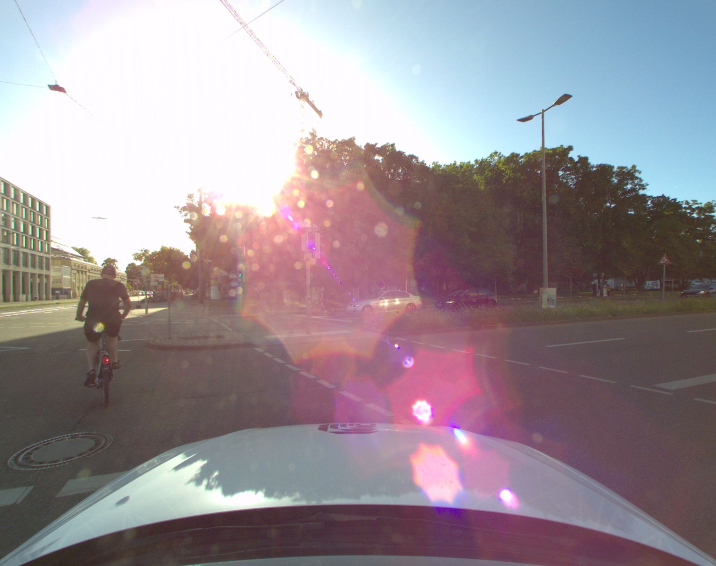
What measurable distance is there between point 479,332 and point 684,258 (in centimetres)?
5116

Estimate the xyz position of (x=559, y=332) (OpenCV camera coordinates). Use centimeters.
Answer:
(614, 150, 1119)

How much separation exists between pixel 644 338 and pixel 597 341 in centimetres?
161

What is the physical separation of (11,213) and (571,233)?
97761 millimetres

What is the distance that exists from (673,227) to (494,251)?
4051 centimetres

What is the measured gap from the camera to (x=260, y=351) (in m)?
8.22

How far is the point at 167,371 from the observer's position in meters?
6.40

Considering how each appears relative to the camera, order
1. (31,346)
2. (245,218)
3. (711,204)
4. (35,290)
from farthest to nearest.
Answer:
(35,290), (711,204), (245,218), (31,346)

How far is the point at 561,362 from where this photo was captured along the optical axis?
23.5ft

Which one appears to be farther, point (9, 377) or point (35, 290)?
point (35, 290)

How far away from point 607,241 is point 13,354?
200ft

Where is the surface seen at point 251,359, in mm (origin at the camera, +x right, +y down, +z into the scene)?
(-2257, 1595, 7332)

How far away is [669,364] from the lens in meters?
6.95

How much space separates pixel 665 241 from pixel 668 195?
1131 centimetres

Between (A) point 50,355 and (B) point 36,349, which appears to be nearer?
(A) point 50,355

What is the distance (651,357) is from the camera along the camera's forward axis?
7584mm

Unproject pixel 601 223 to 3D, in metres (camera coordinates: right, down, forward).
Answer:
(27.69, -6.66, 42.08)

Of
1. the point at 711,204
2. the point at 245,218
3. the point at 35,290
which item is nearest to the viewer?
the point at 245,218

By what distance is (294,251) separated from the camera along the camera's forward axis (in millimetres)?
28390

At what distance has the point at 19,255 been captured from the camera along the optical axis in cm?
6848

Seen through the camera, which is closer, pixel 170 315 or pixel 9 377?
pixel 9 377

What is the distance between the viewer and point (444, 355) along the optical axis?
777 centimetres

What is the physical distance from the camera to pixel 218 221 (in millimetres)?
33648
